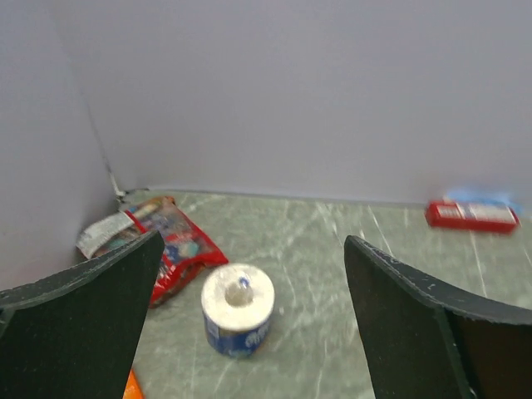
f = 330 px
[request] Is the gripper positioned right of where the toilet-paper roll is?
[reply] Yes.
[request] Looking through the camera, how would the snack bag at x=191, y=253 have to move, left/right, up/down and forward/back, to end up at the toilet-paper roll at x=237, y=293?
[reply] 8.8 cm to the right, then 4.0 cm down, then 10.2 cm back.
